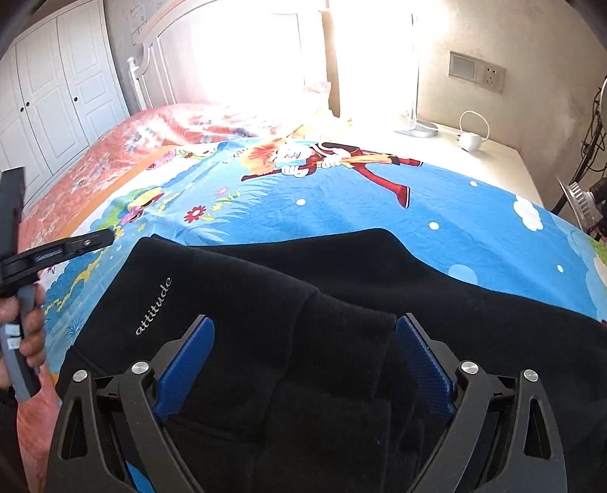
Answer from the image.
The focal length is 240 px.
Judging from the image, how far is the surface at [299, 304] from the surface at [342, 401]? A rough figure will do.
about 0.07 m
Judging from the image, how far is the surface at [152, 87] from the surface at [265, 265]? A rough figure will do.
about 1.59 m
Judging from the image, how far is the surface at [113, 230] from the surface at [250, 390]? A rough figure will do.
about 0.43 m
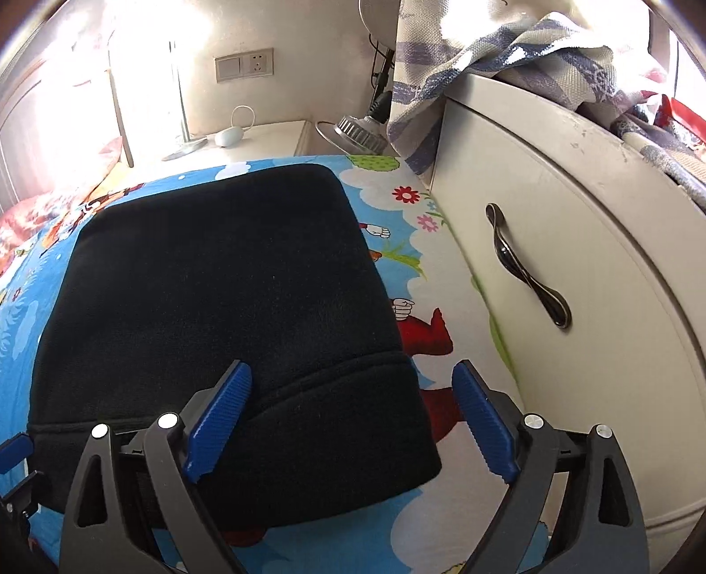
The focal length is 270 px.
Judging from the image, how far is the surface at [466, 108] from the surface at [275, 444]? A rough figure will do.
about 0.31 m
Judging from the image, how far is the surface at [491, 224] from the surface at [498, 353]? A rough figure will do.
about 0.11 m
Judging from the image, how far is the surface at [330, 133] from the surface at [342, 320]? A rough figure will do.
about 0.46 m
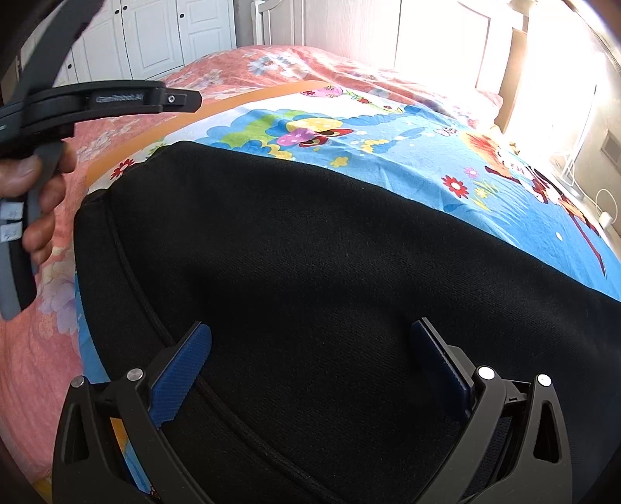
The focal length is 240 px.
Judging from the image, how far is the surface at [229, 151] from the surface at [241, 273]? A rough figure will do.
about 0.14 m
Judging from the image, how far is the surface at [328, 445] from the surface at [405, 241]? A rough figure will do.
about 0.11 m
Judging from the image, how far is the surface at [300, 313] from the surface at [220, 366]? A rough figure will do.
about 0.05 m
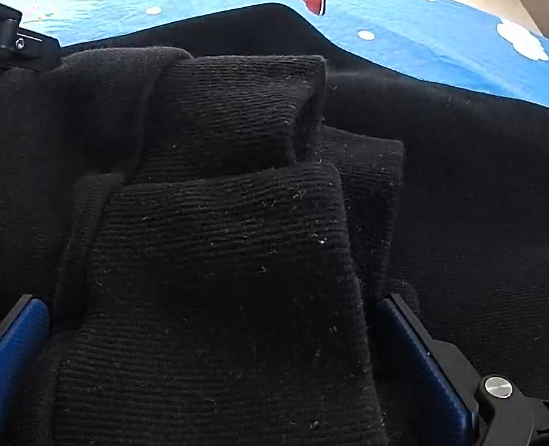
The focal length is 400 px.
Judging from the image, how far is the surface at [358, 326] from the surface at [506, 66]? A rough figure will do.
about 0.29 m
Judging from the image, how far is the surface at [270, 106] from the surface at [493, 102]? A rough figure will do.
about 0.13 m
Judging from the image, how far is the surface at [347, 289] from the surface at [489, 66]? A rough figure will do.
about 0.27 m
